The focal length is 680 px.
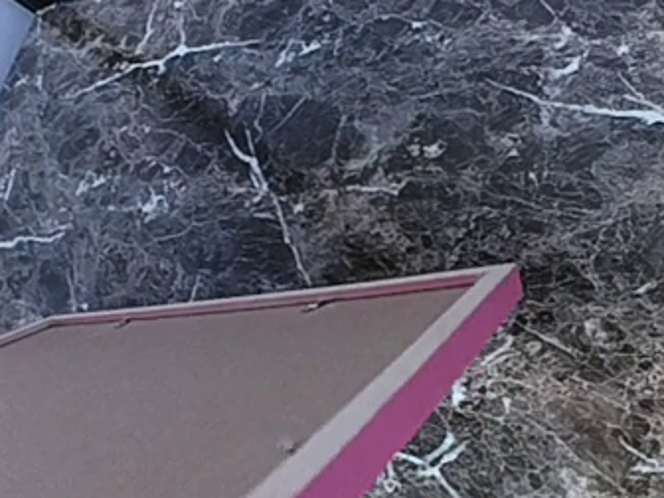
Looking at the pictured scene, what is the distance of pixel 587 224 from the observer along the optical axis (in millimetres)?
381

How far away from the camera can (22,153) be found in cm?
73.5

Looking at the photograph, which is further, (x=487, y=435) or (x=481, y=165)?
(x=481, y=165)

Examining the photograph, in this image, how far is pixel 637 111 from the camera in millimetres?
383

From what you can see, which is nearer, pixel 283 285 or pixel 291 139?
pixel 283 285

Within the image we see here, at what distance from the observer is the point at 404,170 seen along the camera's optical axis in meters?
0.459

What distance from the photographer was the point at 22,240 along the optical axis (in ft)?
2.234

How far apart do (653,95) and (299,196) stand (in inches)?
10.17

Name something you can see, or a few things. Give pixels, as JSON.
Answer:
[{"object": "brown backing board", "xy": [109, 421]}]

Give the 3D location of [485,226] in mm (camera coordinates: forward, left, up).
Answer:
(416, -96, 14)

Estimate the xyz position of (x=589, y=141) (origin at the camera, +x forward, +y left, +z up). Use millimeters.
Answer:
(395, -159, 66)

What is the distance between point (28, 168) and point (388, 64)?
17.74 inches

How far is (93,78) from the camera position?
0.701 m

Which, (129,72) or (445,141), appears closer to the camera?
(445,141)

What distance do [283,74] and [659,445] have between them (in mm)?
399

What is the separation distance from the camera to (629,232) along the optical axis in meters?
0.366

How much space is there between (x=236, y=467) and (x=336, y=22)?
42.4cm

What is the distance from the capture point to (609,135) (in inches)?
15.31
